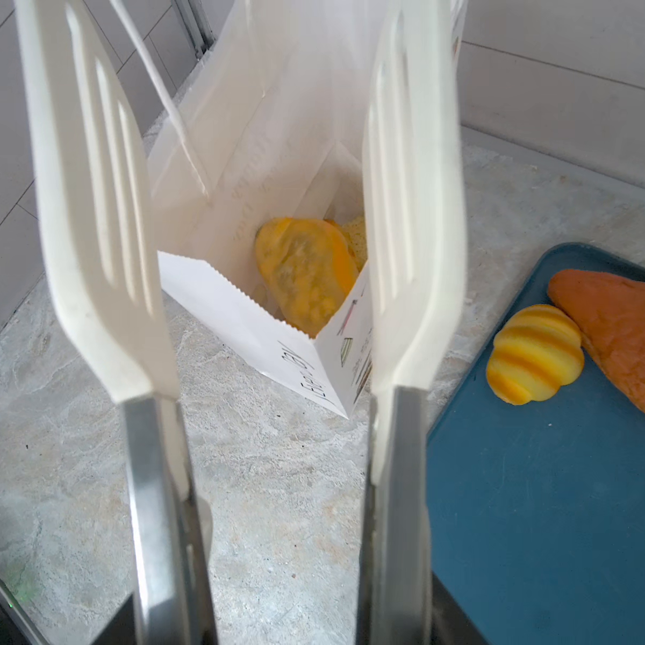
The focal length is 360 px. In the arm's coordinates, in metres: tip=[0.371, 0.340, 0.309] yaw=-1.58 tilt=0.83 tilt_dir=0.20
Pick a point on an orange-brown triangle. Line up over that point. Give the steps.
Orange-brown triangle: pixel (642, 323)
Spot straight below the gripper: (343, 502)
Offset right in the picture ≈ 0.258 m
Offset up in the picture ≈ 0.133 m
Picture right, in the arm's axes = (cos(yaw), sin(yaw)) = (cos(-1.58), sin(-1.58)) = (-0.009, -1.000)
Picture up, in the arm's axes = (-sin(yaw), cos(yaw)) = (1.000, -0.009)
Move = offset right · picture right + offset up · picture up = 0.258 · (-0.009, -1.000) + 0.133 · (1.000, -0.009) = (0.131, -0.259) m
Target = tip + move = (0.371, 0.340) + (0.131, -0.259) = (0.502, 0.081) m
Distance to move = √(0.131² + (-0.259)²) = 0.290 m
Already lined up (within 0.02 m)? 0.290 ≥ 0.02, so no
